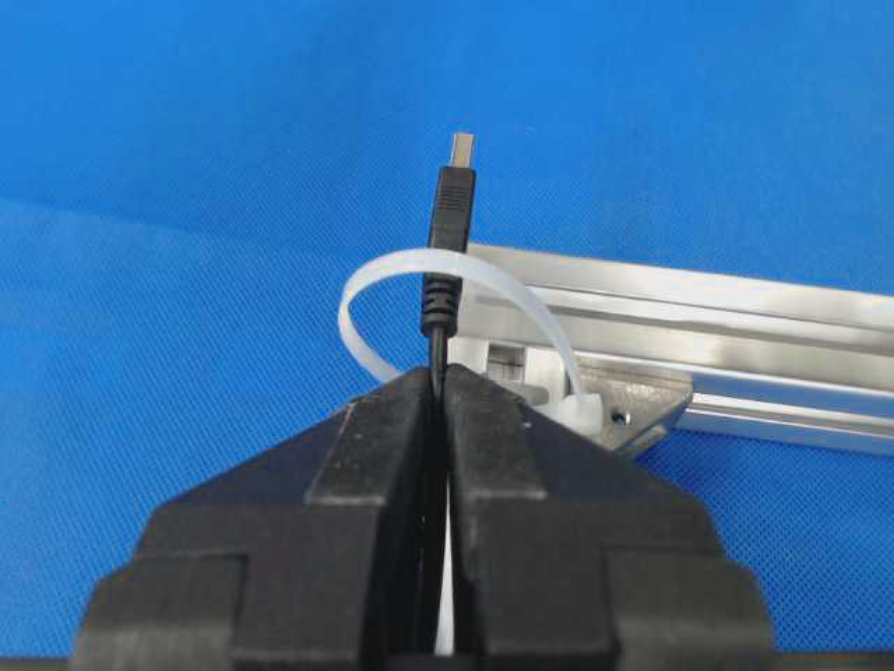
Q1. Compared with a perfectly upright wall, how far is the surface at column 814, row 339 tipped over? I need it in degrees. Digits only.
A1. 83

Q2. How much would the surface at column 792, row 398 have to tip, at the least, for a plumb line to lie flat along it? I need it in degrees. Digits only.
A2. 3

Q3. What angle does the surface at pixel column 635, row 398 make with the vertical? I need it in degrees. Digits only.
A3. 84

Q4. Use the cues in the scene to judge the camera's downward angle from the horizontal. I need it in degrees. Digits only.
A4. 58

